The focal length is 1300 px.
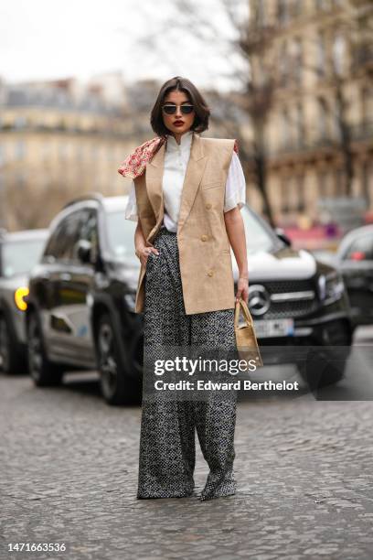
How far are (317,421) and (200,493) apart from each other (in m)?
2.87

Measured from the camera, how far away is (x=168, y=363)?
581 cm

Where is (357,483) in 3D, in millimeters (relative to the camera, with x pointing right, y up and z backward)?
(795, -944, -6035)

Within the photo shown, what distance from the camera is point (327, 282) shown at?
10391 millimetres

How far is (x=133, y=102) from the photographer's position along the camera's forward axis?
43406mm

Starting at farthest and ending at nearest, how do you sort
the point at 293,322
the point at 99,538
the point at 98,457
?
the point at 293,322 > the point at 98,457 > the point at 99,538

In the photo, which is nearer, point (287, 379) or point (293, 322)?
point (287, 379)

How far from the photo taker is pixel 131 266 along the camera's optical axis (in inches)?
408

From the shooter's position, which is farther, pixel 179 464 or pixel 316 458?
pixel 316 458

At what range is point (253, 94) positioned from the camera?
42.0 metres

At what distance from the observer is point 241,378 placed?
586 centimetres

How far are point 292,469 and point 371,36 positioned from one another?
1395 inches

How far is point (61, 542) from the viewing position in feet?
16.5

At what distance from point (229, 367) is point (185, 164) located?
925mm

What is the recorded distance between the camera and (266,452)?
24.0ft

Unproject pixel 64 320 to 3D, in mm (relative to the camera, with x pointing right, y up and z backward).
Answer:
(-1093, -364, -11648)

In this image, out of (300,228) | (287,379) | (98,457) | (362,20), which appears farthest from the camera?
(300,228)

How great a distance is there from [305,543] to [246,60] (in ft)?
126

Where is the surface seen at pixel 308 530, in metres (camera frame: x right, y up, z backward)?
(0.47, -0.96, -5.01)

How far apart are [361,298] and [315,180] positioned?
5175 cm

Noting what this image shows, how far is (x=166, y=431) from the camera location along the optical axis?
227 inches

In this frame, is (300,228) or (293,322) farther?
(300,228)

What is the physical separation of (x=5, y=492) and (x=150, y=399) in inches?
40.5
